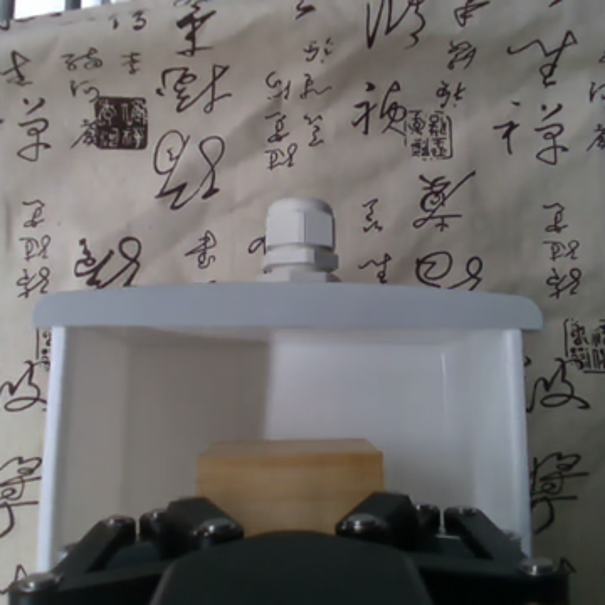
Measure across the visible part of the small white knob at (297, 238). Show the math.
Real span ≈ 2.4 cm
Edge pixels: (265, 238), (332, 240)
Apparent span = sqrt((332 - 265)^2 + (240 - 238)^2) = 67 px
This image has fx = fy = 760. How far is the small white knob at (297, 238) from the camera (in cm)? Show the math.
Distance from the camera = focal length * real span / apparent span = 760 * 2.4 / 67 = 27.2 cm
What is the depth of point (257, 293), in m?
0.24
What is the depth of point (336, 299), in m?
0.25
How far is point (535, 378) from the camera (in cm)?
42.7
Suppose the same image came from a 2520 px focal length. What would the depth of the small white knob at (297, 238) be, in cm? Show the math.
Distance from the camera = focal length * real span / apparent span = 2520 * 2.4 / 67 = 90.3 cm
